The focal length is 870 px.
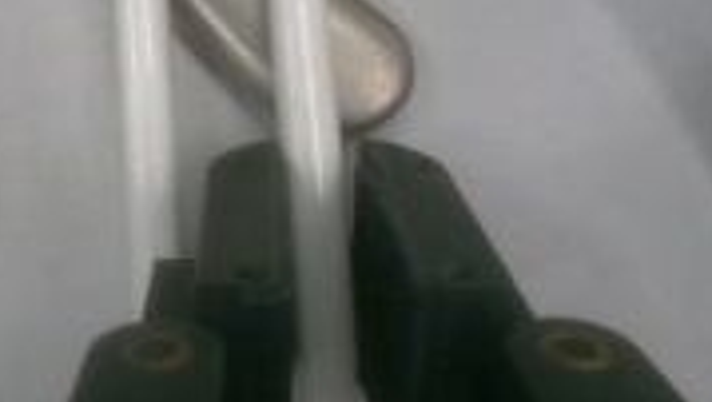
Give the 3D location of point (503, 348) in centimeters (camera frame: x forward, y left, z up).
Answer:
(7.0, -1.1, -1.1)

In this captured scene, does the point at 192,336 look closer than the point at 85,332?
Yes

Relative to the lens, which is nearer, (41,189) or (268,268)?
(268,268)

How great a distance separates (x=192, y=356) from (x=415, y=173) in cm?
3.2

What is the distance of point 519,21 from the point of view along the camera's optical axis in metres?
0.12

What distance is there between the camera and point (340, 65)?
106mm

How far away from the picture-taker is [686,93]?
0.12m

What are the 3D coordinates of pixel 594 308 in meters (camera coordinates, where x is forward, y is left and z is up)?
(0.118, -0.030, -0.014)

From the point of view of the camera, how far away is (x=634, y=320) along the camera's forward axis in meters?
0.12

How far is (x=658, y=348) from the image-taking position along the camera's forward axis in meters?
0.12

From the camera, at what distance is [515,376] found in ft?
0.22

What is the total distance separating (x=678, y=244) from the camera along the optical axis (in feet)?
0.39

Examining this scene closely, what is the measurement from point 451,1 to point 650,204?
3.7 cm

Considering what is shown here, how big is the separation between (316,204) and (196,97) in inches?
1.16

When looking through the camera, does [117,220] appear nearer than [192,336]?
No

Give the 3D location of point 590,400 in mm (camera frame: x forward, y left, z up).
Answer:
(64, -16, -14)

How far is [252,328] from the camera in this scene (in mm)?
70

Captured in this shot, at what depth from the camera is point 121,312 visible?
10.9 centimetres

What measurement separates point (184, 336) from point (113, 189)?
0.153 ft
